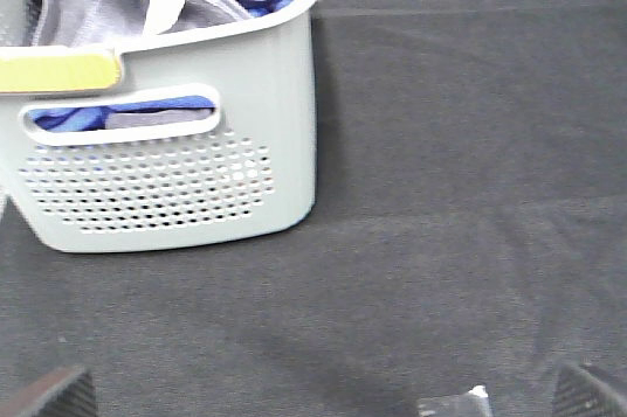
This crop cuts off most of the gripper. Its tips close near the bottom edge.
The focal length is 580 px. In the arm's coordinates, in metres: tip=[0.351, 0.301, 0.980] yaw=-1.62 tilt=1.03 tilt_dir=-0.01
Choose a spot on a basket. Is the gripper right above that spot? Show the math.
Basket: at (165, 175)
Spot straight below the gripper: below the image
Offset right in the image ≈ -0.120 m
Offset up in the image ≈ 0.248 m
Image right, in the arm's axes = (cos(yaw), sin(yaw)) = (cos(-1.62), sin(-1.62)) = (-0.049, -0.999)
Image up, in the arm's axes = (-sin(yaw), cos(yaw)) = (0.999, -0.049)
Move = offset right · image right + offset up · image up = -0.120 · (-0.049, -0.999) + 0.248 · (0.999, -0.049) = (0.254, 0.108) m
Target = tip + move = (0.351, 0.301) + (0.254, 0.108) = (0.605, 0.409) m
Length of the move = √(0.254² + 0.108²) = 0.276 m
Lined up (within 0.02 m)? 0.276 ≥ 0.02, so no
